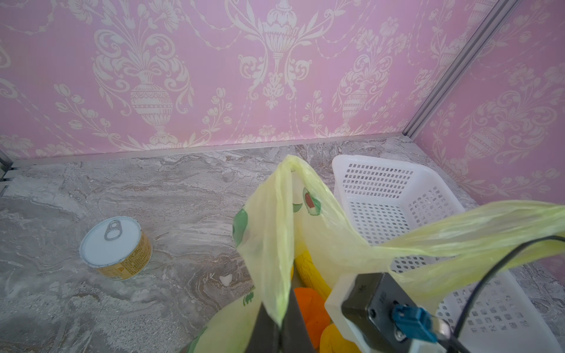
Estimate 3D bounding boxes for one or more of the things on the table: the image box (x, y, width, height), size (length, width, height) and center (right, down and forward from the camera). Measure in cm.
- tin can: [79, 216, 73, 65], [7.9, 7.1, 6.1], [-25.6, 11.2, 31.7] cm

